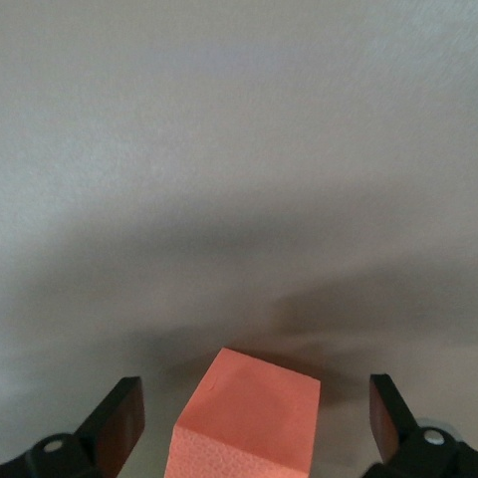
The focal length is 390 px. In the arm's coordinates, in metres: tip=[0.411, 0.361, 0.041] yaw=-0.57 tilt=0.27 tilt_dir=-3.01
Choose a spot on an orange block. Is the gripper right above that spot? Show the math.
Orange block: pixel (246, 425)
Spot straight below the gripper: (279, 329)
Error right in the image ≈ -0.004 m
Error up in the image ≈ -0.019 m
Image right, in the arm's axes = (cos(yaw), sin(yaw)) = (cos(-0.57), sin(-0.57)) = (0.842, -0.540)
Image up, in the arm's axes = (-sin(yaw), cos(yaw)) = (0.540, 0.842)
Move = error right × image right + error up × image up = -0.004 × (0.842, -0.540) + (-0.019) × (0.540, 0.842) = (-0.014, -0.014) m
New position = tip + move = (0.411, 0.361) + (-0.014, -0.014) = (0.397, 0.347) m
Distance to move = √((-0.014)² + (-0.014)²) = 0.01980 m
Lined up (within 0.02 m)? 0.01980 < 0.02, so yes
